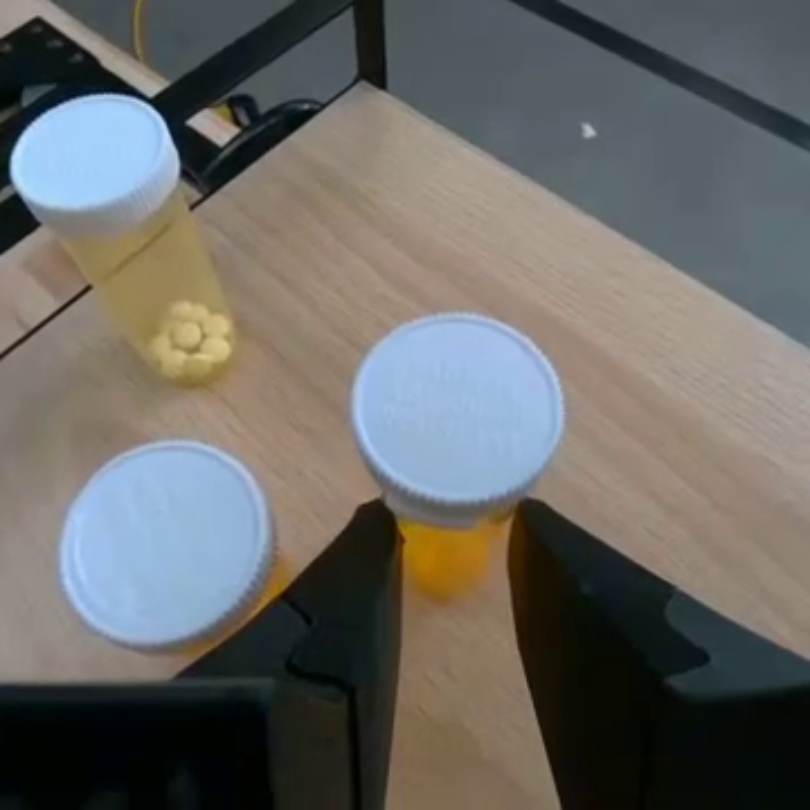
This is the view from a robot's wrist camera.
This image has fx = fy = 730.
1. Is the white cap at (x=457, y=401) more than 10 millimetres in width? (Y/N)
Y
2. Find the depth of the white cap at (x=457, y=401). Roughly is fine. Don't use digits.
Eighty-six millimetres
3. Give me the range from the camera to the yellow bottle at (x=93, y=158). Roughly is fine. Don't use digits.
One hundred twenty millimetres
